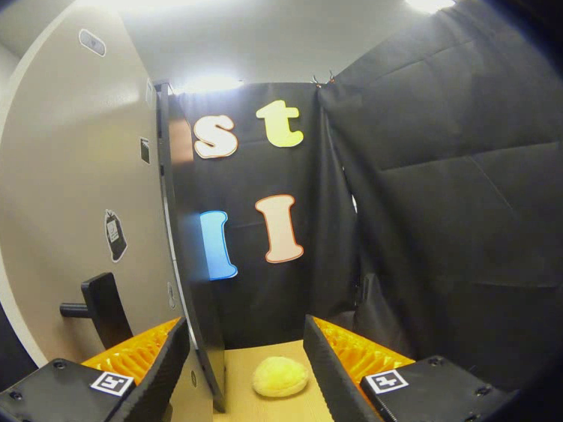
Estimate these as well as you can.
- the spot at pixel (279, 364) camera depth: 56 centimetres
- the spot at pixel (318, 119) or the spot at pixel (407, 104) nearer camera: the spot at pixel (407, 104)
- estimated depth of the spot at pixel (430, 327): 56 centimetres
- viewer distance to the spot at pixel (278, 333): 93 centimetres
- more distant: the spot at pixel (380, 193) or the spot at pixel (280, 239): the spot at pixel (280, 239)
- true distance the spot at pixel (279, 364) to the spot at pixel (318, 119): 115 centimetres
